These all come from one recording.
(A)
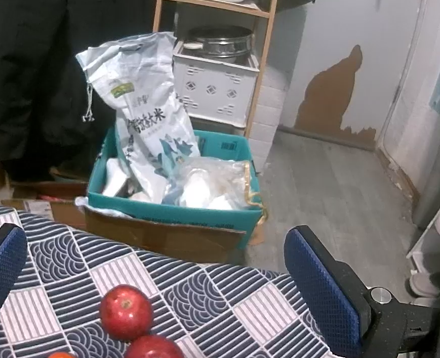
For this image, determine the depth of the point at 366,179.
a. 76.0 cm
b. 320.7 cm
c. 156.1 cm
c
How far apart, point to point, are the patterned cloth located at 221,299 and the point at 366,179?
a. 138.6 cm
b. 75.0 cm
a
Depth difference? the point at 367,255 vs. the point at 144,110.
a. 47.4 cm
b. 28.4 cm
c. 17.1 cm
a
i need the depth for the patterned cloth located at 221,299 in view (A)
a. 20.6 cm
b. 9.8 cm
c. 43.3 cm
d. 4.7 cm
c
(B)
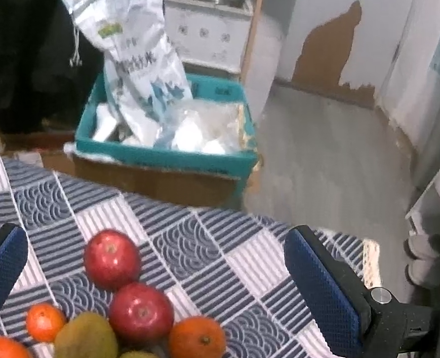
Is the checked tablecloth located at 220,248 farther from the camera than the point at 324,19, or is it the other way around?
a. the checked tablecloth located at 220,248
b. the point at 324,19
b
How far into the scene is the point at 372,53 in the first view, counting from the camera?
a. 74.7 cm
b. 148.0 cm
b
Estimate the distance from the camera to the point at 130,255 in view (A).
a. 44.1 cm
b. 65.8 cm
a
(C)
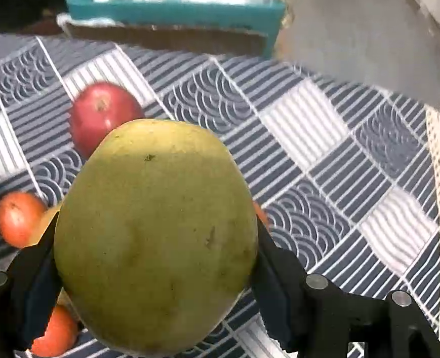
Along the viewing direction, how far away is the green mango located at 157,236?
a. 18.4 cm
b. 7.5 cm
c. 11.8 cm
b
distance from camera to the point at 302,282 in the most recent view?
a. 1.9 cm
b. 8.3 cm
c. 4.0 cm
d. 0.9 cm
b
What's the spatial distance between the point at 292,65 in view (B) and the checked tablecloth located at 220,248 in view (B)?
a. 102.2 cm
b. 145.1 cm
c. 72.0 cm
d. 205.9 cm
b
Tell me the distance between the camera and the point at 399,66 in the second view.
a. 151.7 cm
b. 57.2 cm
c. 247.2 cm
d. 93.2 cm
a
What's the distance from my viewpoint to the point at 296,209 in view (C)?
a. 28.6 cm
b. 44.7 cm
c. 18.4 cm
a
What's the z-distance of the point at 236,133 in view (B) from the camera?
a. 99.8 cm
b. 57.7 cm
b
